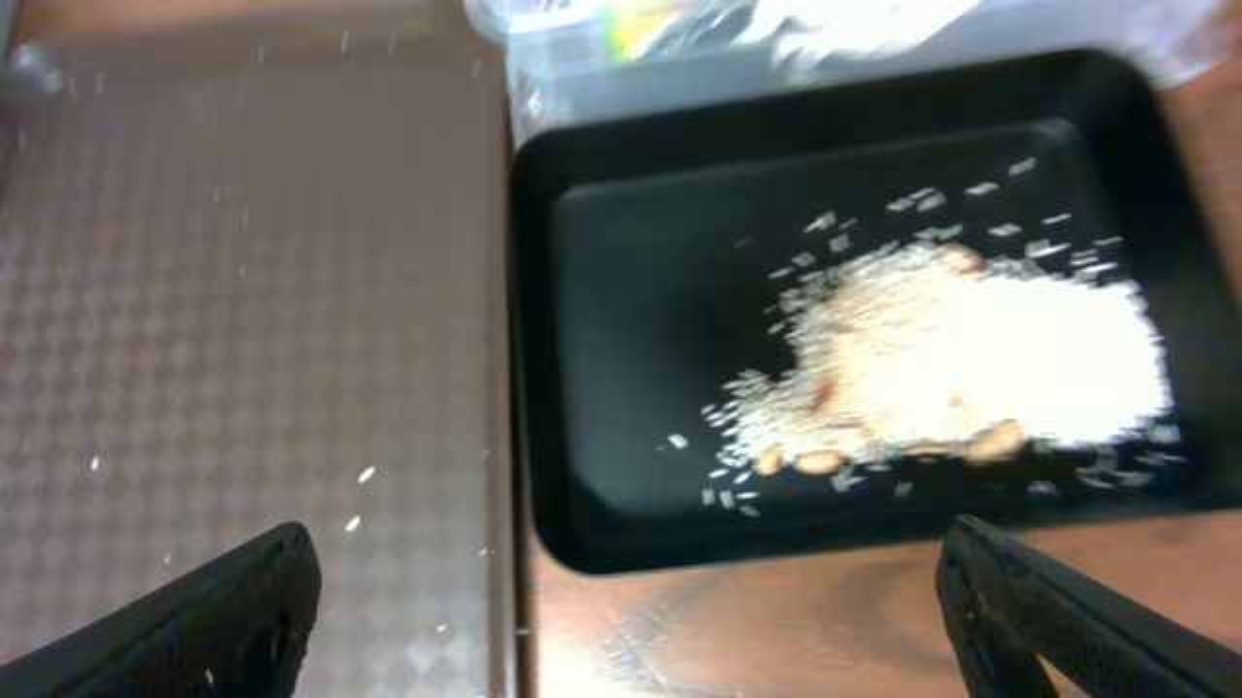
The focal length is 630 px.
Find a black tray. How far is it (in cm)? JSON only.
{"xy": [666, 202], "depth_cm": 30.1}
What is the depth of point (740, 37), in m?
0.299
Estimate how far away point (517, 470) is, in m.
0.278
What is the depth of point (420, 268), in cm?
30.6
